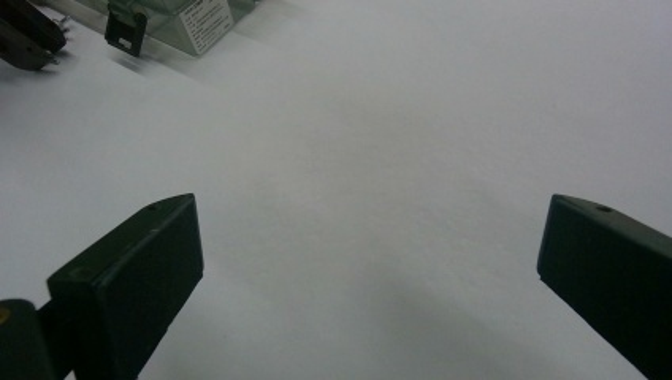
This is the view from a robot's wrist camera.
Relative to the camera, the point at column 154, row 32 sits at a depth of 21.9 centimeters.
The point at column 649, row 353 and the point at column 382, row 41 differ in depth, and the closer of them is the point at column 649, row 353.
Between the point at column 301, row 140 and the point at column 596, row 349, the one that comes first in depth is the point at column 596, row 349.
